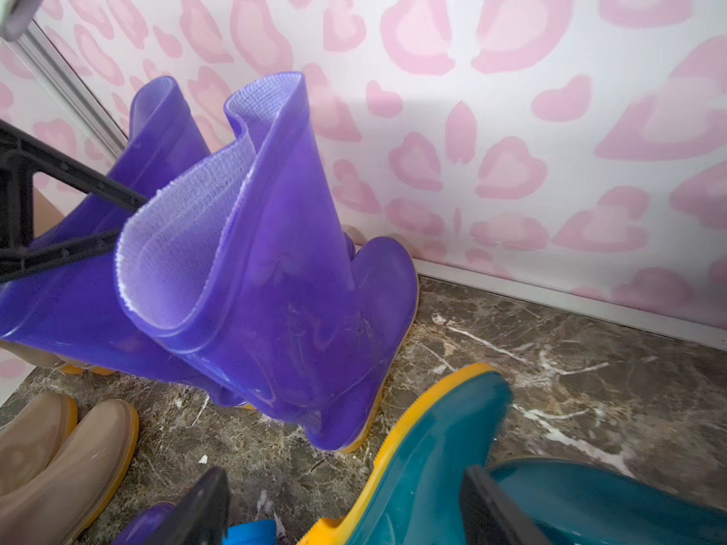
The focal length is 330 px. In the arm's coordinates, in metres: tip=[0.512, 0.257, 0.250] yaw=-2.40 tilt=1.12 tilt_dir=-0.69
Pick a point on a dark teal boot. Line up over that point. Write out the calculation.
Dark teal boot: at (409, 486)
Going straight down, the gripper lands at: (409, 528)
Gap right in the image ≈ 0.003 m
Gap up in the image ≈ 0.023 m
Image right, in the arm's axes = (cos(yaw), sin(yaw)) = (cos(-2.40), sin(-2.40)) = (-0.737, -0.675)
Image up, in the arm's axes = (-sin(yaw), cos(yaw)) = (0.675, -0.737)
Move = gap right · image right + gap up · image up = 0.003 · (-0.737, -0.675) + 0.023 · (0.675, -0.737) = (0.013, -0.019) m
Target = tip + move = (0.512, 0.257) + (0.013, -0.019) = (0.525, 0.238) m
Length of the move = √(0.013² + (-0.019)²) = 0.023 m
Lined up before moving (within 0.02 m)? 0.023 ≥ 0.02, so no
